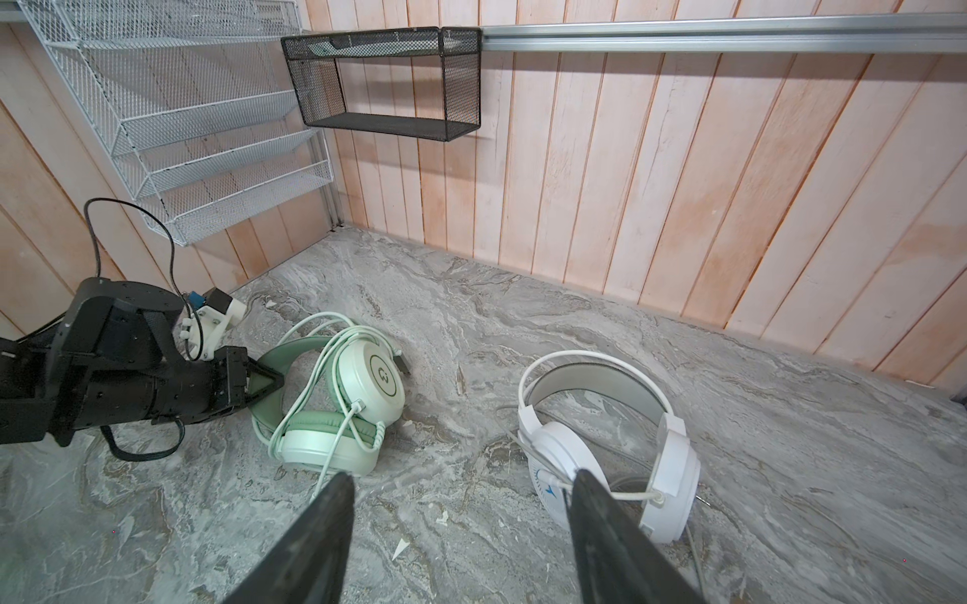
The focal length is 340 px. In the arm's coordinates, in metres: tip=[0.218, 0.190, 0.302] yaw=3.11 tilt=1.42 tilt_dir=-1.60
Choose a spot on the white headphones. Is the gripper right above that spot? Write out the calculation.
White headphones: at (555, 447)
Going straight down, the gripper lands: below the image
Error right in the image ≈ 0.082 m
Error up in the image ≈ 0.130 m
Image right, in the arm's axes = (cos(yaw), sin(yaw)) = (cos(3.11), sin(3.11)) = (-1.000, 0.032)
Image up, in the arm's axes = (-sin(yaw), cos(yaw)) = (-0.032, -1.000)
Move = error right · image right + error up · image up = 0.082 · (-1.000, 0.032) + 0.130 · (-0.032, -1.000) = (-0.086, -0.127) m
Goal = tip + move = (0.218, 0.190) + (-0.086, -0.127) = (0.132, 0.063) m
Length of the move = √((-0.086)² + (-0.127)²) = 0.153 m
Lined up (within 0.02 m)? 0.153 ≥ 0.02, so no
